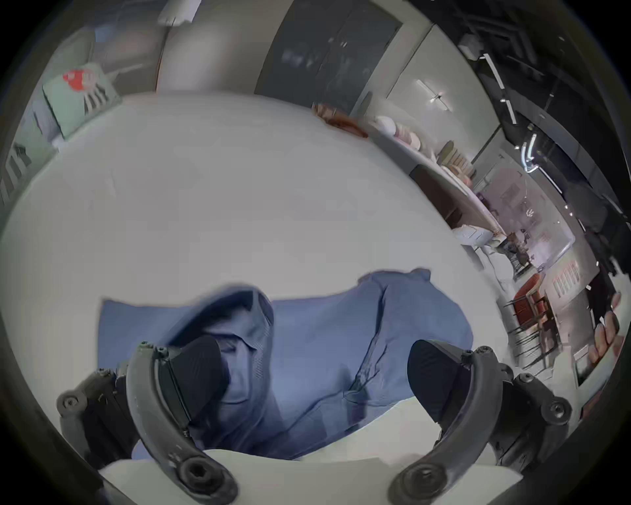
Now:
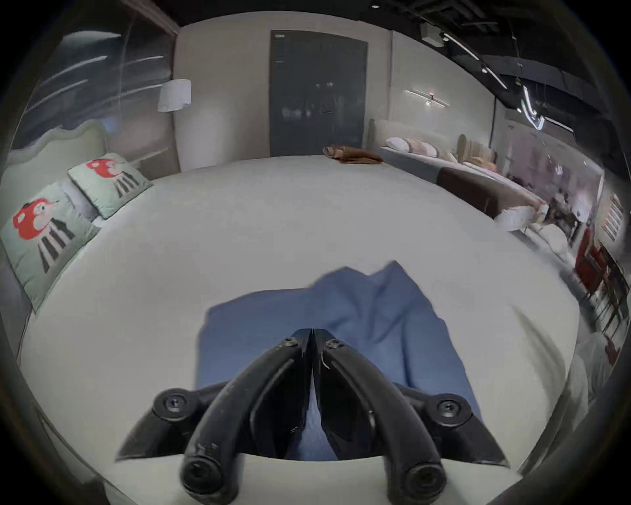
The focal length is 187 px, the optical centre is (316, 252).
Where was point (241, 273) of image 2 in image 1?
[199, 227]
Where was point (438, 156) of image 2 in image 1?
[420, 150]
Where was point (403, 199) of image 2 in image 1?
[378, 183]
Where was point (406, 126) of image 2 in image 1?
[401, 112]
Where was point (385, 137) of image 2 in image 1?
[377, 114]
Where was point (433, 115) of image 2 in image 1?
[432, 112]
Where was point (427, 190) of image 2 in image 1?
[401, 181]
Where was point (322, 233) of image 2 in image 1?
[293, 199]
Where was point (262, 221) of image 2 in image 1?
[231, 167]
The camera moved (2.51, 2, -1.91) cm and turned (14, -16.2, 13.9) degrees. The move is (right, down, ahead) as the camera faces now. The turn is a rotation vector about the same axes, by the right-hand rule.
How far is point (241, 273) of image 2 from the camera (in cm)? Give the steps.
In image 1: (199, 227)
Lens distortion: too large to triangulate
Depth by eye: about 23.9 cm
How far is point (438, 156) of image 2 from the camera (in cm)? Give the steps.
In image 1: (420, 150)
Lens distortion: too large to triangulate
Depth by eye: about 235.4 cm
